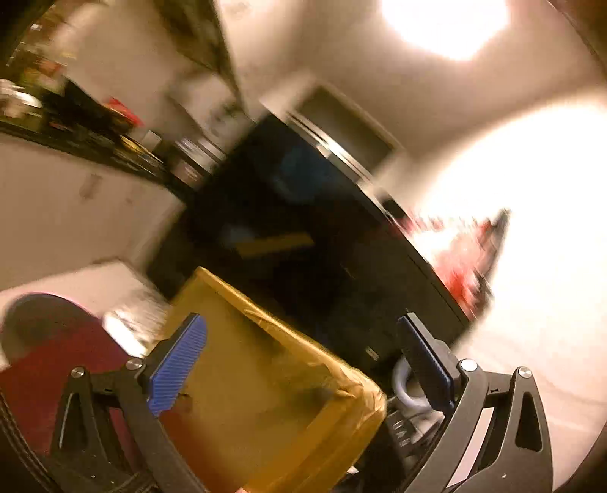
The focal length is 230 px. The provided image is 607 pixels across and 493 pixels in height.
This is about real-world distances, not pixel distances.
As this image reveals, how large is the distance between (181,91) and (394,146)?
207.6cm

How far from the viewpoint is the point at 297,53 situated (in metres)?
1.658

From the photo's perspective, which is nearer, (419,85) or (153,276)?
(153,276)

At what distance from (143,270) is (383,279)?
1.707ft

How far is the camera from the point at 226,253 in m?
0.431

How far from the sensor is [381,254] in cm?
46.2

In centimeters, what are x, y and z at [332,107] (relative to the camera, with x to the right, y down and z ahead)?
(32.1, -146.1, 205.8)

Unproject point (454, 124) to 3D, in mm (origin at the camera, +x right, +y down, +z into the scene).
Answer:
(1240, -1023, 1381)

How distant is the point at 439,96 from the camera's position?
1260 mm

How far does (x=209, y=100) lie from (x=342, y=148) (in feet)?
4.394

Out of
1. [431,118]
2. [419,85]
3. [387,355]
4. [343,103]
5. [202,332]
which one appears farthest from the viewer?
[343,103]

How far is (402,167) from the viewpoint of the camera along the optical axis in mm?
2207

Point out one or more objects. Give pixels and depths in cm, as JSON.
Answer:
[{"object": "large dark monitor-like panel", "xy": [304, 235], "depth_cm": 44.2}]

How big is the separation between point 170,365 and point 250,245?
370 millimetres

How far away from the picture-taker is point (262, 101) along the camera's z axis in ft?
6.402

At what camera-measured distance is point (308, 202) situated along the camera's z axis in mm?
431

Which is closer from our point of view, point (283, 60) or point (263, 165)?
point (263, 165)

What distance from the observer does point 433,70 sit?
42.74 inches
